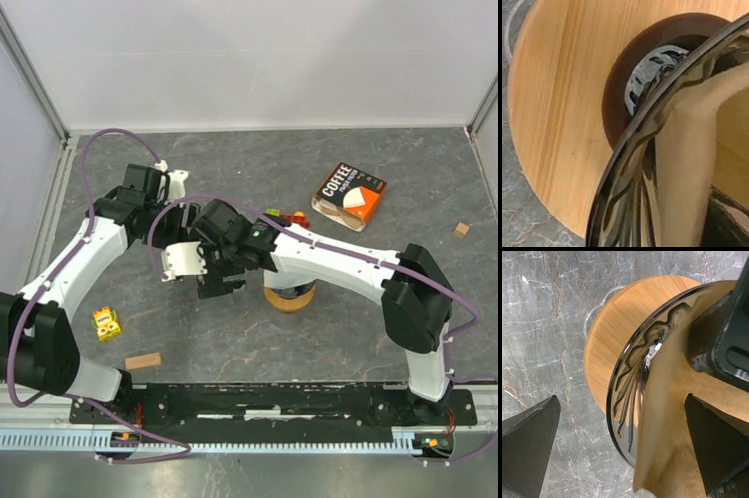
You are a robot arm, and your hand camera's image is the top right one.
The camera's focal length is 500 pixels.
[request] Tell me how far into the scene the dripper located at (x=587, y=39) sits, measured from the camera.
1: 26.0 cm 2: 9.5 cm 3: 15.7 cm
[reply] 3
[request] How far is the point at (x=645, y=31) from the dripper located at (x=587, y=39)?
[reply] 1.9 cm.
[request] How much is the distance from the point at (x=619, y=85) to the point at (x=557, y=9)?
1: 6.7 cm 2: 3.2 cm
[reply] 2
